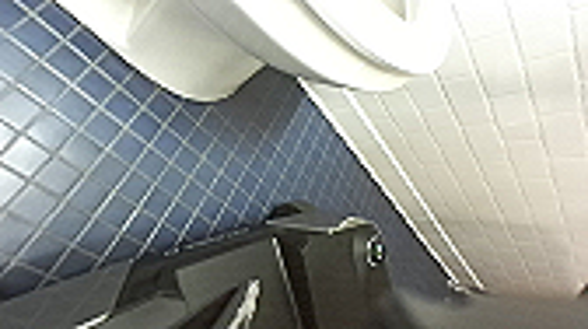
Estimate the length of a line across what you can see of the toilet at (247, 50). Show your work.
Physical size: about 53.2 cm
Endpoints: (117, 50), (446, 50)
Size in pixels = 446 - 117 = 329 px
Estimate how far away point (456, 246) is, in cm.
131.8
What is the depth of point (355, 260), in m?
0.56
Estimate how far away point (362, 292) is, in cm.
55.5
